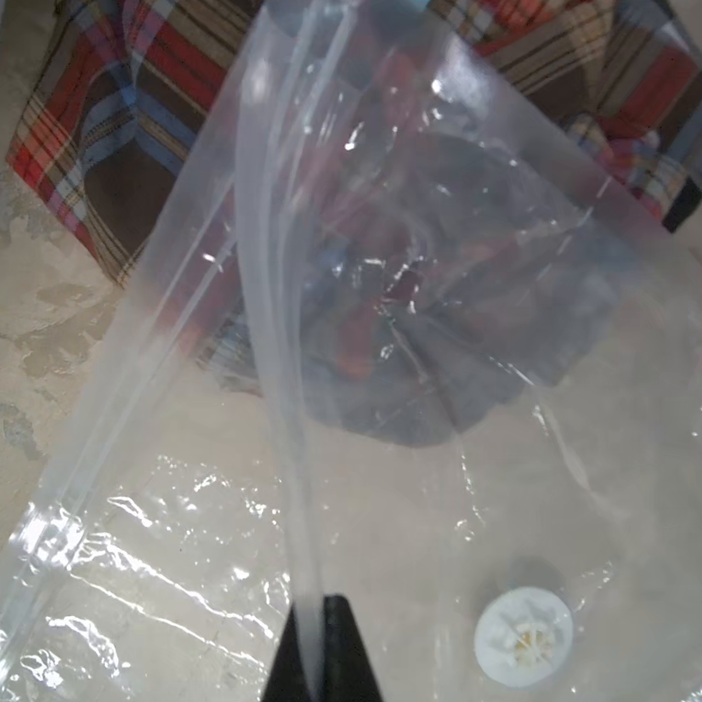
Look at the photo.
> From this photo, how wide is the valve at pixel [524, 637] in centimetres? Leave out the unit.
5.9
